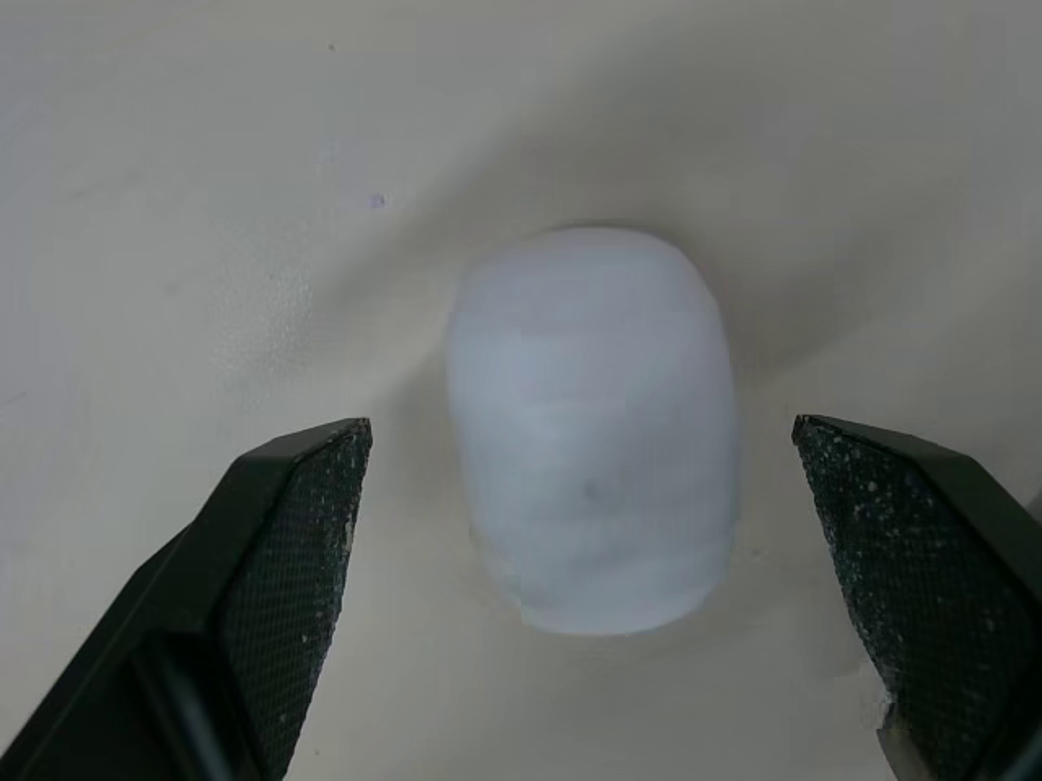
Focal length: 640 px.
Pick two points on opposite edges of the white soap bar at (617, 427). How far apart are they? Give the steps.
Real span ≈ 4.0 cm
Edges: (460, 456), (737, 405)
Apparent span = sqrt((737 - 460)^2 + (456 - 405)^2) = 282 px
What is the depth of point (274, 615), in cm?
6.6
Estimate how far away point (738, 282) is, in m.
0.106
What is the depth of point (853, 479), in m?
0.085
